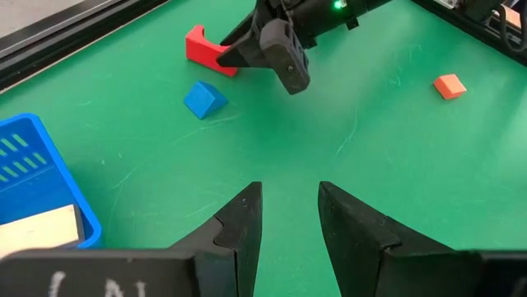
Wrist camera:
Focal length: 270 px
how much further forward from the fingertips to the blue block located at (206,99)
I need it in m. Digits only.
0.182

how much further forward from the fingertips to the red arch block located at (202,50)
I need it in m. Digits only.
0.222

Where is the red arch block located at (202,50) left-right relative to the gripper fingers, and how far in m? Digits only. Count right as positive.
-0.082

wrist camera vertical offset from the gripper axis to the red arch block located at (202,50)
I need it in m. Digits only. Use signs: + is up.
0.060

To center the blue block located at (206,99) on the gripper's axis, what sideways and vertical motion is required in m? Digits only. Count right and up as positive.
-0.072, 0.012

